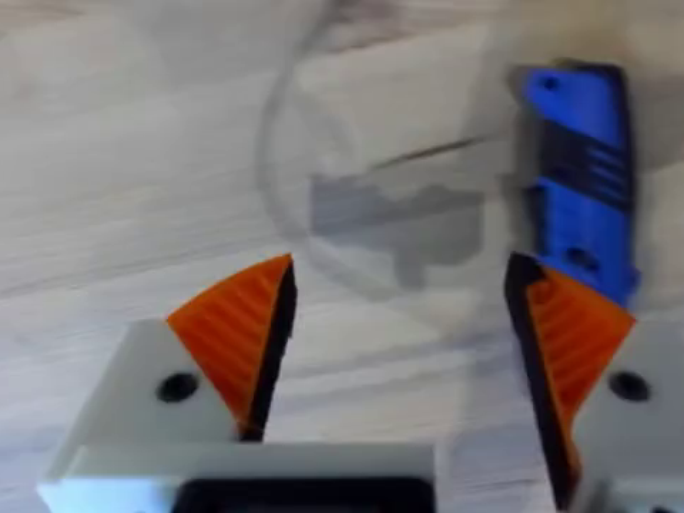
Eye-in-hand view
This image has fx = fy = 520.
Looking at this photo, what's the depth of the screwdriver seen at 582,170 in centimeters? No need to be exact.
Answer:
23 centimetres.
As seen in the photo, which lies farther from the camera: the point at 418,421 or the point at 285,459?
Answer:
The point at 418,421.
farther from camera: the point at 20,255 or the point at 579,248?
Answer:
The point at 20,255.
